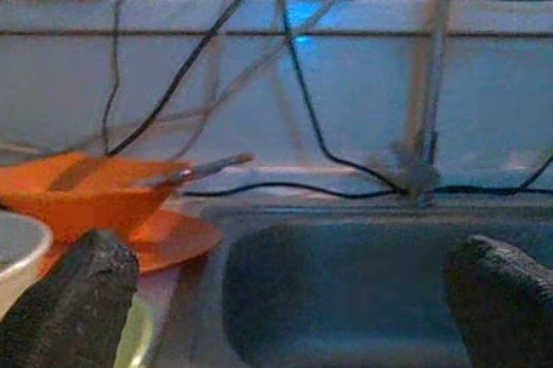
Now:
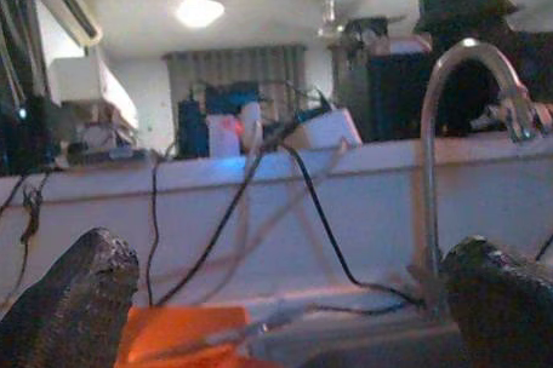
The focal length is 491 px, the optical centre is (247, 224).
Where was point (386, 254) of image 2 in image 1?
[372, 133]
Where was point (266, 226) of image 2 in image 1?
[239, 85]
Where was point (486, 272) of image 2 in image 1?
on the gripper
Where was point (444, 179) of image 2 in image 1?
[454, 51]
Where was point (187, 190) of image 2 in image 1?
[152, 32]
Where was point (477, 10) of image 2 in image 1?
out of view
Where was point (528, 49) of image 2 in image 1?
out of view
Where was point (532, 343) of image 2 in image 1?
on the gripper
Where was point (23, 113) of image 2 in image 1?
out of view
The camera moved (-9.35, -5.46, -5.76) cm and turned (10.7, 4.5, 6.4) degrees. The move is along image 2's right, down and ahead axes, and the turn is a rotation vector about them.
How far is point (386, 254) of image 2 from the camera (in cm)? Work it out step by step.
Same point in image 1: (372, 133)
Lens distortion: small
Without the rotation = (372, 133) rotated by (-10.7, -4.5, -6.4) degrees = (324, 216)
Disparity in x = 324 - 386 = -62 px
Pixels from centre = 324 - 247 = 77 px
Depth = (focal length · move right - pixels from centre · move ahead) / disparity = (491 · (-9.35) - 77 · (-5.76)) / (-62) = (-4590.85 - (-443.52)) / (-62) = -4147.33 / (-62) = 66.9 cm
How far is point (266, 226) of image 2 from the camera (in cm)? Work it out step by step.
Same point in image 1: (239, 85)
Lens distortion: small
Without the rotation = (239, 85) rotated by (-10.7, -4.5, -6.4) degrees = (191, 183)
Disparity in x = 191 - 266 = -75 px
Pixels from centre = 191 - 247 = -56 px
Depth = (focal length · move right - pixels from centre · move ahead) / disparity = (491 · (-9.35) - (-56) · (-5.76)) / (-75) = (-4590.85 - 322.56) / (-75) = -4913.41 / (-75) = 65.5 cm
